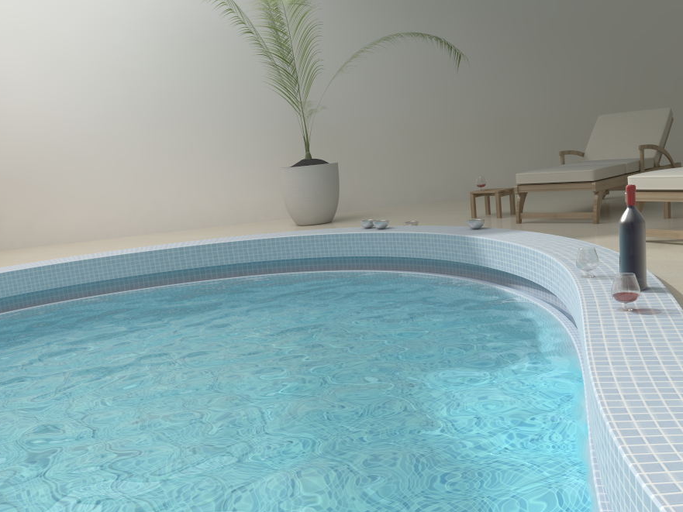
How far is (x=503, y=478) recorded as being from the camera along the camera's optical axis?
2.08 m

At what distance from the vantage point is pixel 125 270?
19.6 ft

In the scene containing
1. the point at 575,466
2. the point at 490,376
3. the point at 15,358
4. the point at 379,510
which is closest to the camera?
the point at 379,510

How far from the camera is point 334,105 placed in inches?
332

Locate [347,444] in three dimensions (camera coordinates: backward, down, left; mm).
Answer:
(-2436, 670, -22)

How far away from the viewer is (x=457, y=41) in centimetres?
851

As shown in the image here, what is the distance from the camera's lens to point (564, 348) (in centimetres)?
324

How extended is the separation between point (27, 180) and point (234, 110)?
2542 millimetres

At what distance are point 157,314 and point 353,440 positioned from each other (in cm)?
286

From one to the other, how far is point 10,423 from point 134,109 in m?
5.76

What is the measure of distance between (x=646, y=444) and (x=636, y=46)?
856 cm

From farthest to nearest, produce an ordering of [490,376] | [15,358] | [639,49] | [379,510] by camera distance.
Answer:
[639,49], [15,358], [490,376], [379,510]

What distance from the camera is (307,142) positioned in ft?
24.6

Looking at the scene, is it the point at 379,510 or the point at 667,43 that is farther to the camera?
the point at 667,43

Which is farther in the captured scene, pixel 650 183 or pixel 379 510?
pixel 650 183

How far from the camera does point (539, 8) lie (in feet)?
28.2

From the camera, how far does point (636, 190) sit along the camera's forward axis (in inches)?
172

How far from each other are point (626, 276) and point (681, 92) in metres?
7.66

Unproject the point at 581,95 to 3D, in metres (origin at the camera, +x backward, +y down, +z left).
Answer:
(-8.82, -2.06, -3.08)

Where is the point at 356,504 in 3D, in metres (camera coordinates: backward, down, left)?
(-2.02, 0.73, -0.04)

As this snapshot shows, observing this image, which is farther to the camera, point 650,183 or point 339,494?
point 650,183

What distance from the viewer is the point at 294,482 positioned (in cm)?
219

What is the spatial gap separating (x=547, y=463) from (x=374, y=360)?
1.32m
